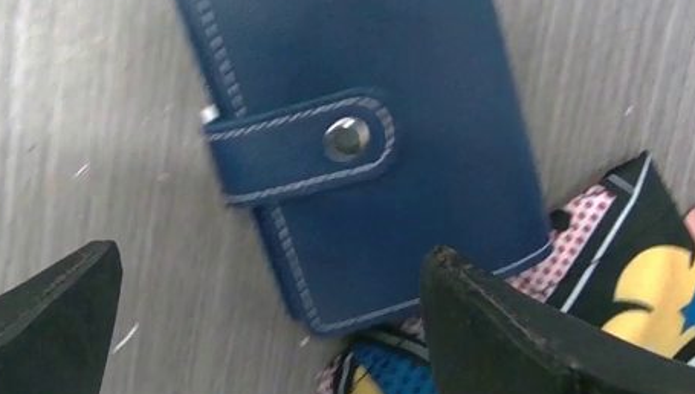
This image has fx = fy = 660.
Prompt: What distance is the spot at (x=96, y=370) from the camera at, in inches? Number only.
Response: 5.1

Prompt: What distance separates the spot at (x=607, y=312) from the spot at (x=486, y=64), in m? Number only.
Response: 0.075

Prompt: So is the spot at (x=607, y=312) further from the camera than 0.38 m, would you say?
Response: No

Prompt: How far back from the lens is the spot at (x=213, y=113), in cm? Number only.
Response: 17.2

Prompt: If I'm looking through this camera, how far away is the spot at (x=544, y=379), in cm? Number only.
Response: 8.4

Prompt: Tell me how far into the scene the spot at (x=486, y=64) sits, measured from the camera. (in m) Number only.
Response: 0.168

